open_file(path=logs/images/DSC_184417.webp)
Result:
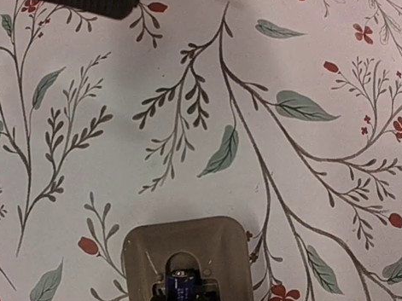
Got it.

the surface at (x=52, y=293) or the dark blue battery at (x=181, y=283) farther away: the surface at (x=52, y=293)
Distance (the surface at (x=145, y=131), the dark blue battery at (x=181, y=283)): 0.073m
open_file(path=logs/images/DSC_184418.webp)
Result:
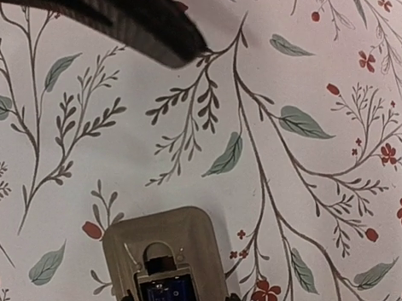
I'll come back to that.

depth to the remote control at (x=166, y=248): 0.112m
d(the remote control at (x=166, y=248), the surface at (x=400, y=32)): 0.206m
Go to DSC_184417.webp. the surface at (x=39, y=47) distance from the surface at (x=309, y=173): 0.166m
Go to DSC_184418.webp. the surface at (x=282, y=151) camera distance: 0.143m
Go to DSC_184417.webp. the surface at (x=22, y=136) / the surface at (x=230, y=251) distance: 0.122m
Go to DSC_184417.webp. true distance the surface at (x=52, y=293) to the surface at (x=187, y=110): 0.111m
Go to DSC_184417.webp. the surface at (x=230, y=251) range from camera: 0.105m
